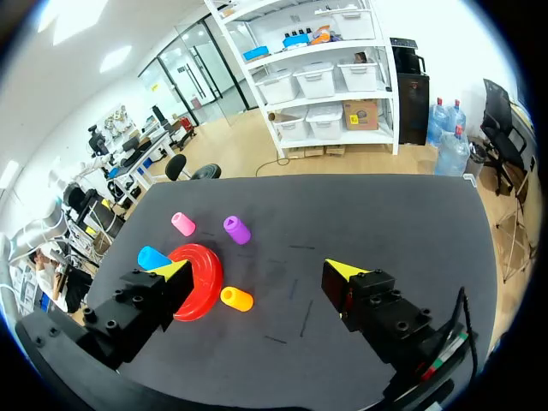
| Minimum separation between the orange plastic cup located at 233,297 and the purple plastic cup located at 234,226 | 10.6 cm |
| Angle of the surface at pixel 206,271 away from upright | 88° |
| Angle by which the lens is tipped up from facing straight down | 45° |
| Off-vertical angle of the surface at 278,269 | 90° |
